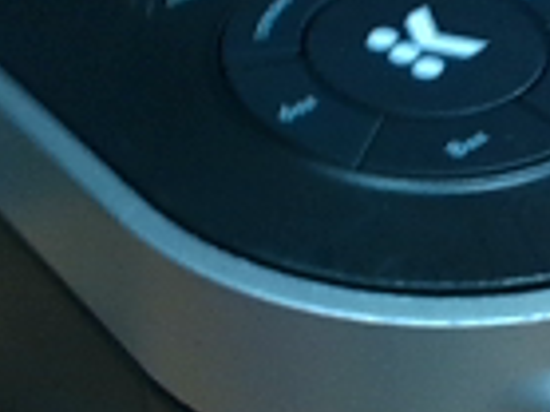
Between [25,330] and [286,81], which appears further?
[25,330]

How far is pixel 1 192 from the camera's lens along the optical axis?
0.208 meters

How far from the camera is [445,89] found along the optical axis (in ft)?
0.601

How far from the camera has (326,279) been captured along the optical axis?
15.7cm

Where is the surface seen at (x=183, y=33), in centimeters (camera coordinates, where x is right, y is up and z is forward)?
(-1.5, 2.8, 19.9)

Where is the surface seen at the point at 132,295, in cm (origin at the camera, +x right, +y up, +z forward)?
(-2.1, -1.3, 17.7)

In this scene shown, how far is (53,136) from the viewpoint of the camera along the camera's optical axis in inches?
7.14

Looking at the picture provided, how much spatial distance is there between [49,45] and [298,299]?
0.232 feet

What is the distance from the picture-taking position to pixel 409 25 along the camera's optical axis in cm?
19.6

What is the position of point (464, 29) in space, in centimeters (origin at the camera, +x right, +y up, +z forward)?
(3.1, 2.9, 19.5)

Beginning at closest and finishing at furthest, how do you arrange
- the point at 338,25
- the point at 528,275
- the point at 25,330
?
1. the point at 528,275
2. the point at 338,25
3. the point at 25,330

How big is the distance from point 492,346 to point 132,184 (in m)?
0.056

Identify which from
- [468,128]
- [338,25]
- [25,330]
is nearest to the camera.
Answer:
[468,128]

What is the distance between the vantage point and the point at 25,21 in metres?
0.205

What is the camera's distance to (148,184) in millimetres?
172

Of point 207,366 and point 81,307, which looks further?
point 81,307

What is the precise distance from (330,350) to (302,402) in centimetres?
1.2

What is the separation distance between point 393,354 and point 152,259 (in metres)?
0.035

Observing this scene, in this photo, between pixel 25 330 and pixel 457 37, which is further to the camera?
pixel 25 330

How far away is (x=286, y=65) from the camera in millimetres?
190

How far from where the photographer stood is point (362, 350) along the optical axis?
156 millimetres

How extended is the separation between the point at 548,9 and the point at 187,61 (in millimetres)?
60
